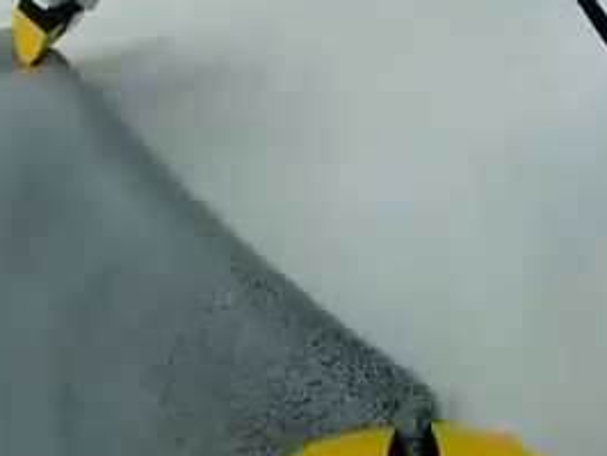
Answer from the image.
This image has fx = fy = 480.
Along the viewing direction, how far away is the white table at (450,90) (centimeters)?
24.7 centimeters

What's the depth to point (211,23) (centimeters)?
29.8 centimeters

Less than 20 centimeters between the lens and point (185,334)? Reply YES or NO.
YES

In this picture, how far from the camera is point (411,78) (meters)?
0.254 meters

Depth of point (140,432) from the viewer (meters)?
0.126 meters

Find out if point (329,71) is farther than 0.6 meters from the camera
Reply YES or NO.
NO

